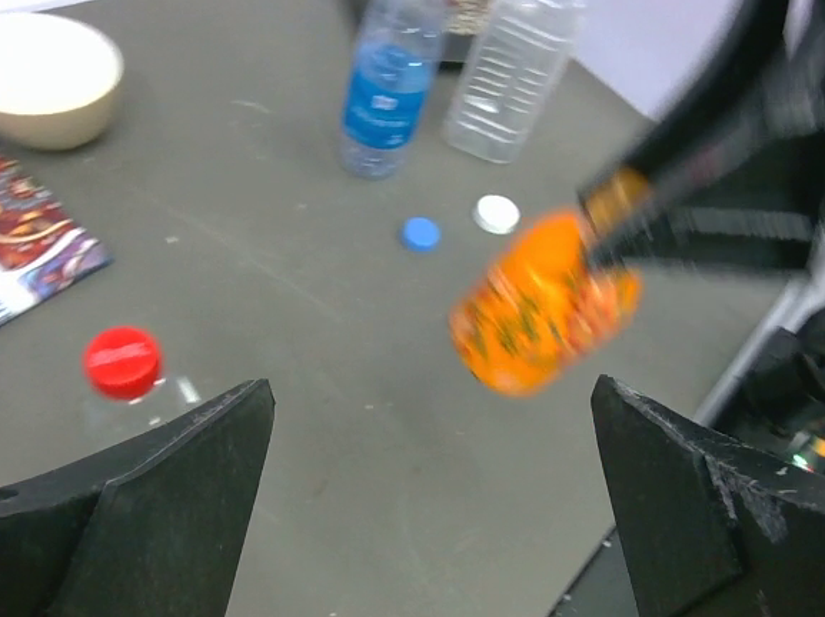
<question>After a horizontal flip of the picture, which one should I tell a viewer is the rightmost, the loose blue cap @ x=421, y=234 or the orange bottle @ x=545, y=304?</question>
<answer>The loose blue cap</answer>
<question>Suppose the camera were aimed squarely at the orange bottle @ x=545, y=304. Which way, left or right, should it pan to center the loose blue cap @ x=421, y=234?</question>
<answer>Left</answer>
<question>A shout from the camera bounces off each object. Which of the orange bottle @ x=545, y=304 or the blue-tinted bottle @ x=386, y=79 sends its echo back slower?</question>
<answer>The blue-tinted bottle</answer>
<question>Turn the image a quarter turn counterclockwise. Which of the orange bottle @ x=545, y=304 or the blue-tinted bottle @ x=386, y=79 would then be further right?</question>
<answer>The orange bottle</answer>
